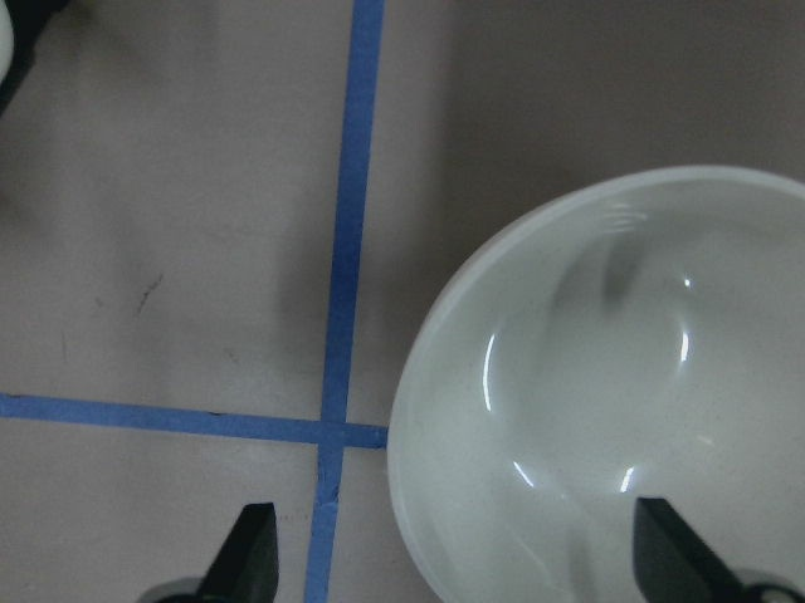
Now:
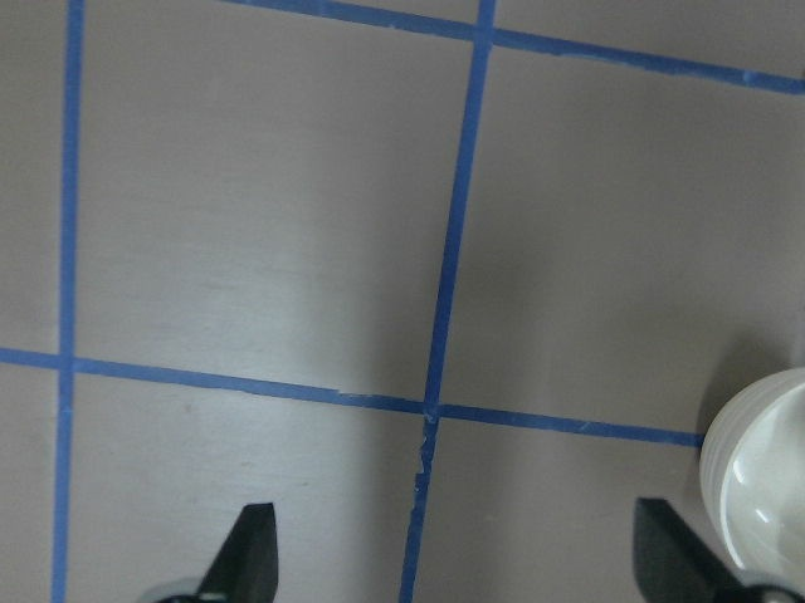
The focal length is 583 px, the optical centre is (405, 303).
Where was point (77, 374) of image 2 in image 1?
[347, 450]
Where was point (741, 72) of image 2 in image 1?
out of view
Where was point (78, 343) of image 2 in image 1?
[352, 402]
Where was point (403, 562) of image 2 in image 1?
out of view
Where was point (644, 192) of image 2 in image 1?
out of view
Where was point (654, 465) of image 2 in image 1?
out of view
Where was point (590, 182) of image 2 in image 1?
out of view
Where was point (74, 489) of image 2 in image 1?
out of view
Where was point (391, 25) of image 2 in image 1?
out of view
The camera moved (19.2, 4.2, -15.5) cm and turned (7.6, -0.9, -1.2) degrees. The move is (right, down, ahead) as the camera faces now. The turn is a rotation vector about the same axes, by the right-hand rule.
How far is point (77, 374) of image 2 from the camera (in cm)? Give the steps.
Same point in image 1: (347, 450)
Lens distortion: small
Corrected for the turn = (347, 450) rotated by (-7.6, 0.9, 1.2) degrees = (350, 534)
Disparity in x = 350 - 77 = 273 px
Pixels from centre = 350 - 405 = -55 px
Depth = (focal length · move right - pixels from centre · move ahead) / disparity = (583 · 19.2 - (-55) · (-15.5)) / 273 = (11193.6 - 852.5) / 273 = 10341.1 / 273 = 37.9 cm
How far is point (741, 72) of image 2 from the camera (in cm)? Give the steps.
Same point in image 1: out of view, so can't triangulate
Depth ≈ 36.3 cm
